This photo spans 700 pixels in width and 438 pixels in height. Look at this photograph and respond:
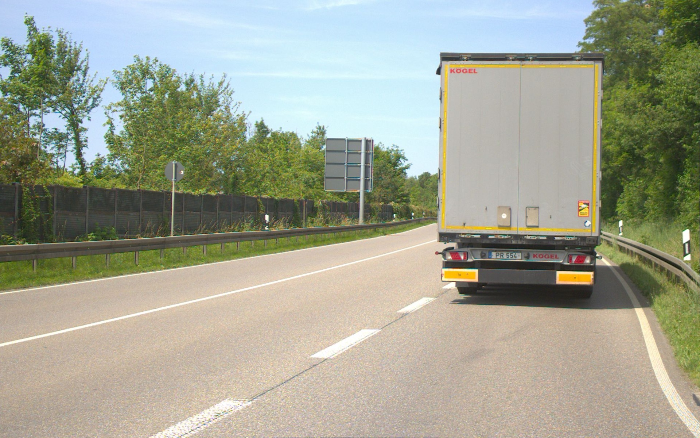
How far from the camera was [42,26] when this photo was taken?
151 feet

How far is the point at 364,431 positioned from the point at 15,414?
260 centimetres

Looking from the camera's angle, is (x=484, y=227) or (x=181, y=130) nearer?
(x=484, y=227)

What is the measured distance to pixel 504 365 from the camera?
40.6ft

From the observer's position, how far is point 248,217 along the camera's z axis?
151 ft

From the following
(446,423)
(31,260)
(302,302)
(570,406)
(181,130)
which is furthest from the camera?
(181,130)

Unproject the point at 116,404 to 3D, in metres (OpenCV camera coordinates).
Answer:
(-1.79, 1.46, 9.65)

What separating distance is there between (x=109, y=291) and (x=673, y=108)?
121 ft

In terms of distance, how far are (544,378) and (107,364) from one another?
4.21 meters

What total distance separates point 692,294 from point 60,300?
35.8ft

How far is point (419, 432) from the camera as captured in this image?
873 cm

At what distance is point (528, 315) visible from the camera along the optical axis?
730 inches

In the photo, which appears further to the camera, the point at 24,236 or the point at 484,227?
the point at 24,236

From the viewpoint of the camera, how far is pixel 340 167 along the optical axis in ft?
255

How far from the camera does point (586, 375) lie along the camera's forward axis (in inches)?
475

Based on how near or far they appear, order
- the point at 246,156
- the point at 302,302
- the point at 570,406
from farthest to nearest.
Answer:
the point at 246,156, the point at 302,302, the point at 570,406

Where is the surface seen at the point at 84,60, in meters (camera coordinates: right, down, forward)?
(-10.70, -6.20, 50.68)

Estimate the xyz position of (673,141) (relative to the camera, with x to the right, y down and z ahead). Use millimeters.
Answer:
(13983, -3133, 53557)

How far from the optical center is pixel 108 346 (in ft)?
45.2

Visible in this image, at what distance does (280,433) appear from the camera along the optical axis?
27.6 feet

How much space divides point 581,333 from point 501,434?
7.74m

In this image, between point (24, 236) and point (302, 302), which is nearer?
point (302, 302)

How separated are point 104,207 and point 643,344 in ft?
64.1
